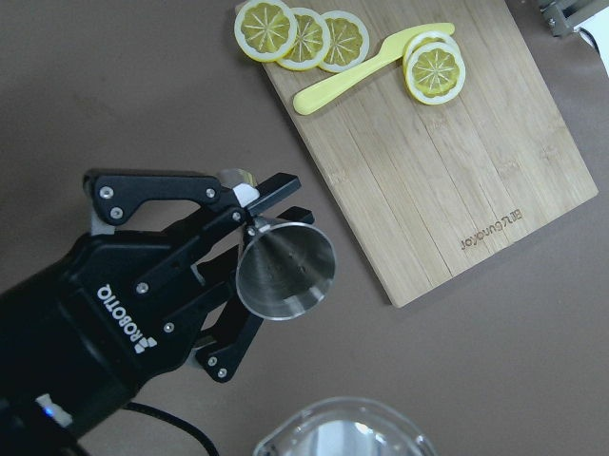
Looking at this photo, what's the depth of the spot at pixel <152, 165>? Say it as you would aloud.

Seventeen inches.

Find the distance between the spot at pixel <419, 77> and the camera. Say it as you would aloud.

Sixteen inches.

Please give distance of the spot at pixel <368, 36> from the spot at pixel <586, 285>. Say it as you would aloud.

Fourteen inches.

